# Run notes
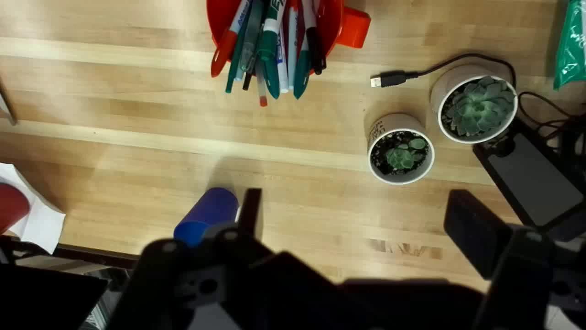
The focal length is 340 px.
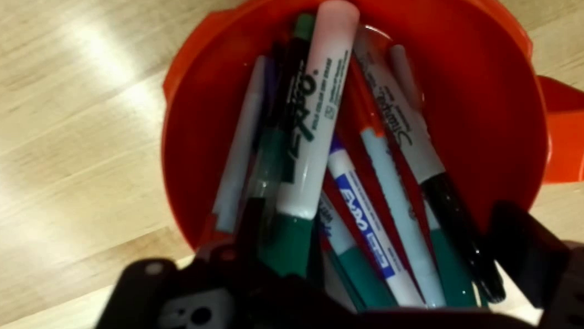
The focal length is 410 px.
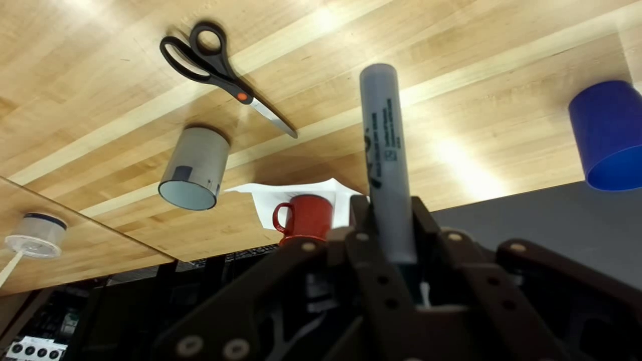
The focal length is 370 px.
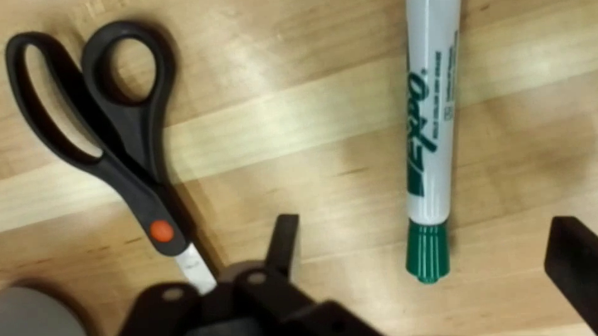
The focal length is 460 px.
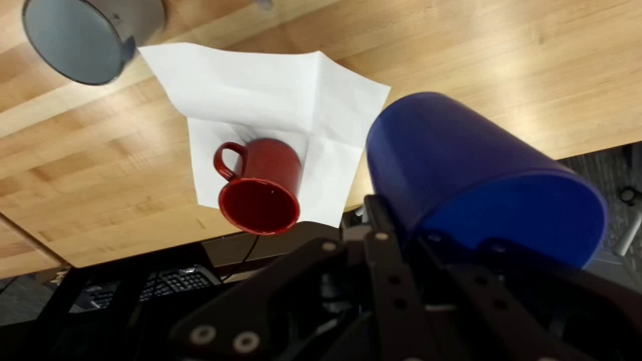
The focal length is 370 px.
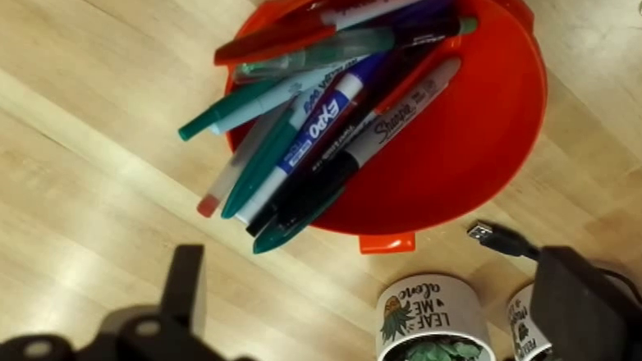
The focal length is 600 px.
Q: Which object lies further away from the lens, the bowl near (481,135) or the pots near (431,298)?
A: the pots
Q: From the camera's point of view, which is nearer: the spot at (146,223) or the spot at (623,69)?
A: the spot at (623,69)
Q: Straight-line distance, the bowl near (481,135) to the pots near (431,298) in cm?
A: 15.2 cm
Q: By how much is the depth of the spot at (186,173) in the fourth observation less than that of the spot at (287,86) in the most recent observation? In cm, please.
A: 5.4 cm
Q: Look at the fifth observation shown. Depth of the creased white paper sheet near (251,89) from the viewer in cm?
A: 34.8 cm
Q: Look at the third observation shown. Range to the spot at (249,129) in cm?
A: 49.8 cm
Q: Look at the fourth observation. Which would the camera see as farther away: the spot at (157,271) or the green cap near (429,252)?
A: the spot at (157,271)
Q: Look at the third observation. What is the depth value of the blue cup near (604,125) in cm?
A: 36.6 cm
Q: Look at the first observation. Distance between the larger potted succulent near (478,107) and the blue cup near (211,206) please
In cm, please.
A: 38.1 cm
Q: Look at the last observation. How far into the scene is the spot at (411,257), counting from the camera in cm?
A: 43.9 cm
